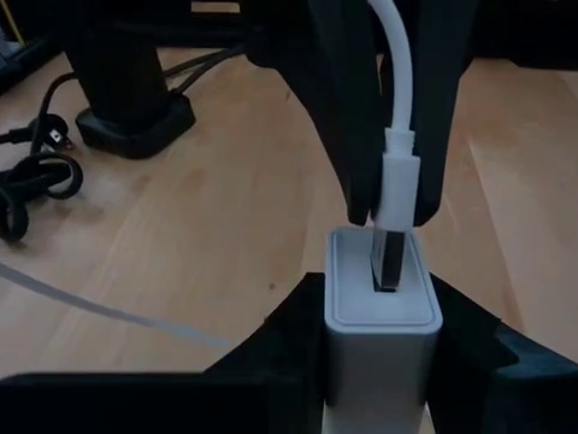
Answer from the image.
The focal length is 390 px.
As far as I can tell, the point at (165, 344) is 21.6cm from the camera.
The camera is separated from the point at (35, 140) by 31.5cm.
The distance from the camera to the white charger block at (381, 306) is 8.3cm.
The camera's distance to the point at (573, 111) is greater than its distance to the point at (344, 233) by 25.9cm.
A straight line from the point at (344, 233) to the white charger block at (381, 306) would be 2.7cm long.
Of the point at (6, 201) and the point at (167, 50), the lower depth value goes to the point at (6, 201).
The direct distance between the point at (35, 140) and the point at (6, 201) works out to 6.3cm.
The distance between the lens and the point at (331, 402) is 8.9cm.
